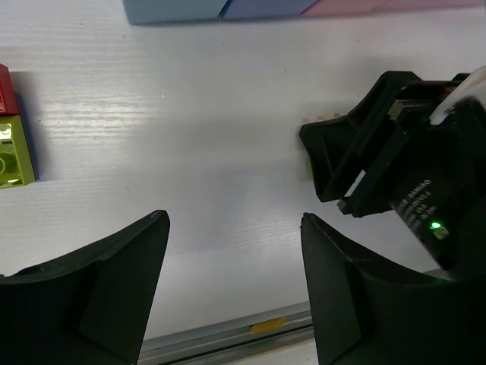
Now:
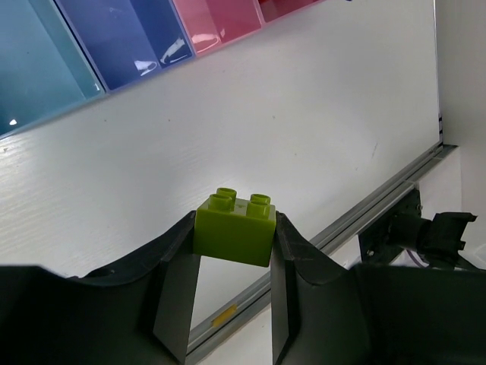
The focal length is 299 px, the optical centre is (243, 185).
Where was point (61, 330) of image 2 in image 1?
on the gripper
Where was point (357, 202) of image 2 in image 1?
hidden
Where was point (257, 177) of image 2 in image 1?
hidden
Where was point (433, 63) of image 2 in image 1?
out of view
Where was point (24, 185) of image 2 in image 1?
[127, 78]
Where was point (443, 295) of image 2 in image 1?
on the gripper
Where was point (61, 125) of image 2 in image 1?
[181, 33]
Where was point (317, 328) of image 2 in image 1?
on the gripper
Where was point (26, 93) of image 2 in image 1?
out of view
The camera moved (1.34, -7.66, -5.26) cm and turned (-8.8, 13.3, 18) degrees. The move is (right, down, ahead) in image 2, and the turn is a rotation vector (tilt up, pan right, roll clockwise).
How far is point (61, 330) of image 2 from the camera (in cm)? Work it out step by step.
Match in image 1: it moves with the camera, so can't triangulate
Depth by eye ≈ 4.3 cm
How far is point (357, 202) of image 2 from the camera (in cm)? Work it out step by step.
Match in image 1: hidden, so can't triangulate
Depth by eye ≈ 50.3 cm
